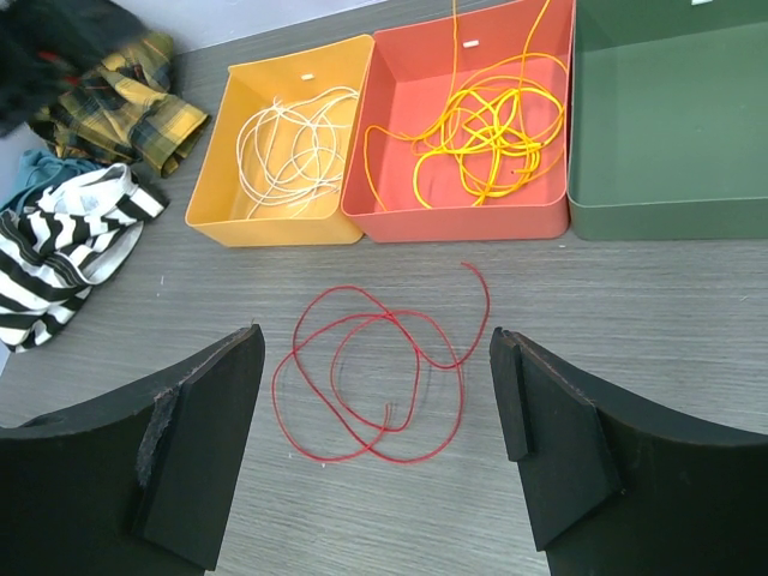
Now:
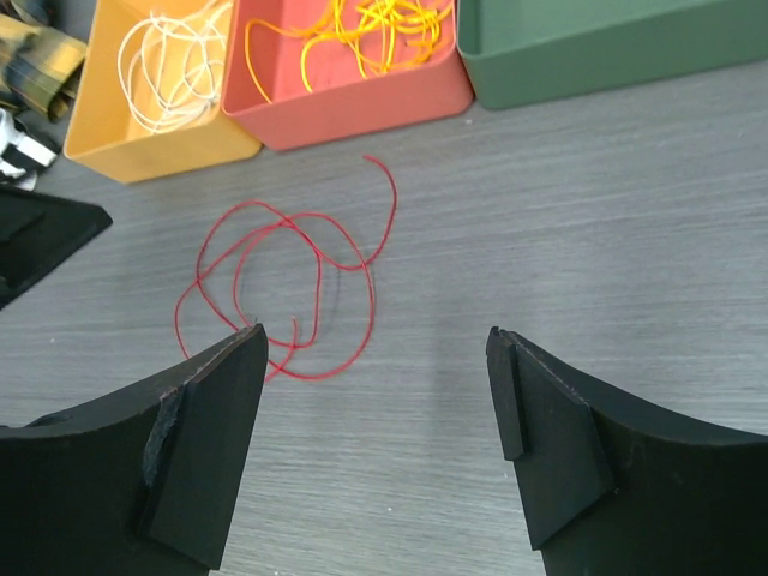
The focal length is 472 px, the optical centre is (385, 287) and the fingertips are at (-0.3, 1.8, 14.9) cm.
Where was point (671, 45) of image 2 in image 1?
[761, 219]
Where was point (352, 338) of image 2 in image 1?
[439, 430]
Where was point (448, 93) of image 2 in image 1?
[548, 223]
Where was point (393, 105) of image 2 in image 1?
[497, 226]
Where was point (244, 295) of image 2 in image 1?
[337, 372]
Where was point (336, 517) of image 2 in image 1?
out of view
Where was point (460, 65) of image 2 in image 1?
[565, 207]
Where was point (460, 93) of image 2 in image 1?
[559, 224]
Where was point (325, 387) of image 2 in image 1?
[411, 471]
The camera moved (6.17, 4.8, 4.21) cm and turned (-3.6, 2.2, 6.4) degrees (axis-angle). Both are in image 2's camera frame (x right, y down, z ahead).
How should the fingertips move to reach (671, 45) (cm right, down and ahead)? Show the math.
Same point in image 1: (761, 219)
Lens distortion: small
With the camera's turn undone = (761, 219) rotated by (3.6, -2.2, -6.4) degrees = (726, 151)
Disparity in y = 151 − 45 = 106 px
Pixels from centre = 151 − 287 = -136 px
Depth = (focal length × move down − pixels from centre × move ahead) ÷ disparity = (472 × 4.8 − (-136) × 4.21) ÷ 106 = (2265.6 − (-572.56)) ÷ 106 = 2838.16 ÷ 106 = 26.8 cm
Right of the camera ≈ 16.5 cm
Down from the camera ≈ -14.0 cm
Offset = (right, down, depth) − fingertips = (16.5, -14.0, 26.8) − (-0.3, 1.8, 14.9) = (16.8, -15.8, 11.9) cm
Between the fingers? no
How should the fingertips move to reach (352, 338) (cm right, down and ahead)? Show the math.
Same point in image 1: (439, 430)
Lens distortion: small
With the camera's turn undone = (439, 430) rotated by (3.6, -2.2, -6.4) degrees = (434, 392)
Disparity in x = 434 − 352 = 82 px
Pixels from centre = 434 − 385 = 49 px
Depth = (focal length × move right − pixels from centre × move ahead) ÷ disparity = (472 × 6.17 − 49 × 4.21) ÷ 82 = (2912.24 − 206.29) ÷ 82 = 2705.95 ÷ 82 = 33.0 cm
Right of the camera = (x − centre x) × depth ÷ focal length = (352 − 385) × 33.0 ÷ 472 = -2.3 cm
Down from the camera = (y − centre y) × depth ÷ focal length = (338 − 287) × 33.0 ÷ 472 = 3.6 cm
Offset = (right, down, depth) − fingertips = (-2.3, 3.6, 33.0) − (-0.3, 1.8, 14.9) = (-2.0, 1.8, 18.1) cm
Between the fingers? no
